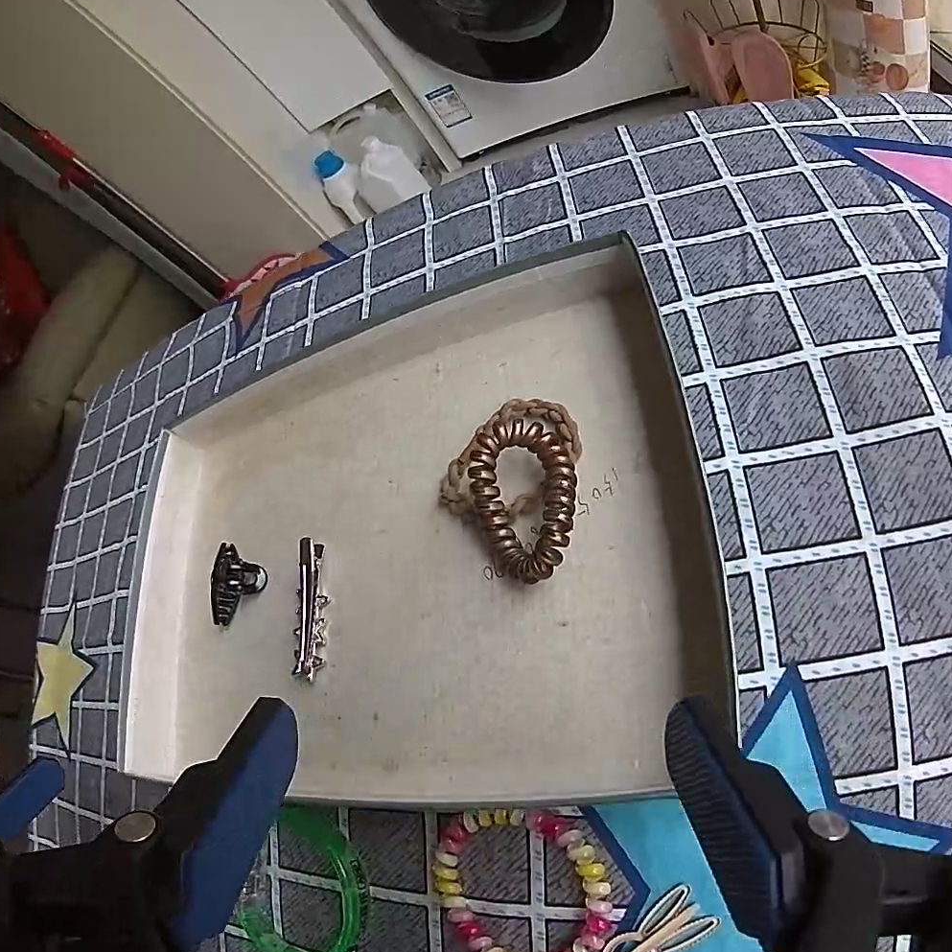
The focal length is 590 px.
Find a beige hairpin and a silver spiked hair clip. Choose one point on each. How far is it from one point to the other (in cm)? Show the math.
Beige hairpin: at (644, 945), depth: about 15.9 cm
Silver spiked hair clip: at (309, 607), depth: about 25.2 cm
Difference across the image: about 16.8 cm
Depth difference = 25.2 - 15.9 = 9.3 cm
Distance = sqrt(difference across the image^2 + depth difference^2) = sqrt(16.8^2 + 9.3^2) = 19.2 cm
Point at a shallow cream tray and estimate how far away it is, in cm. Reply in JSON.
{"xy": [400, 763], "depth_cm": 22.0}
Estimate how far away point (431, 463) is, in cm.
25.5
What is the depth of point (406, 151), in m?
1.131
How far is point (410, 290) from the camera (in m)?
0.307
